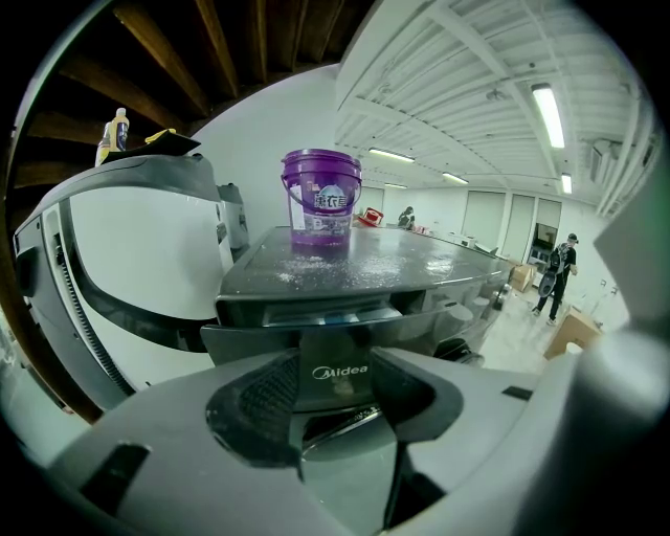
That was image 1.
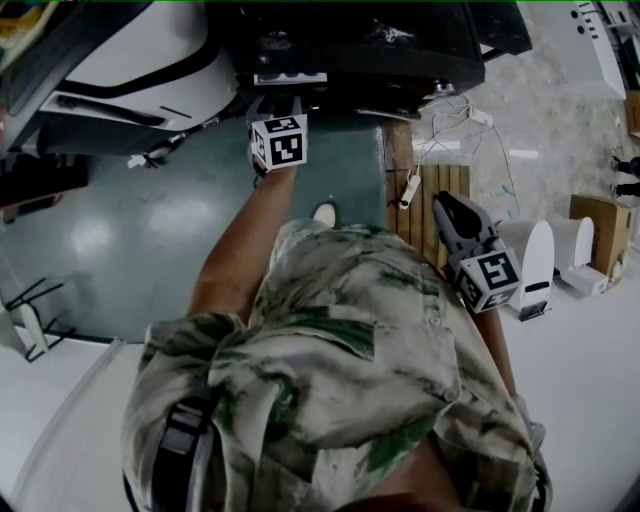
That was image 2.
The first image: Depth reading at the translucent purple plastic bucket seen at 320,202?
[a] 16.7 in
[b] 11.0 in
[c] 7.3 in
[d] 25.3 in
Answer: b
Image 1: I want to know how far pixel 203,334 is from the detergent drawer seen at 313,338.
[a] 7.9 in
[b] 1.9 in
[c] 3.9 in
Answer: c
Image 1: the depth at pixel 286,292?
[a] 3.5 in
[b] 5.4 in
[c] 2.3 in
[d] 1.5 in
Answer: b
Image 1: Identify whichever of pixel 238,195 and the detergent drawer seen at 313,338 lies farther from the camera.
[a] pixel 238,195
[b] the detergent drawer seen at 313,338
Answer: a
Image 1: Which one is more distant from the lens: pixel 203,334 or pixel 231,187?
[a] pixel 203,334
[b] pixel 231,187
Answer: b
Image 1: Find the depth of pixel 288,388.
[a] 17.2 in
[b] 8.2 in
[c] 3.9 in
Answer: c
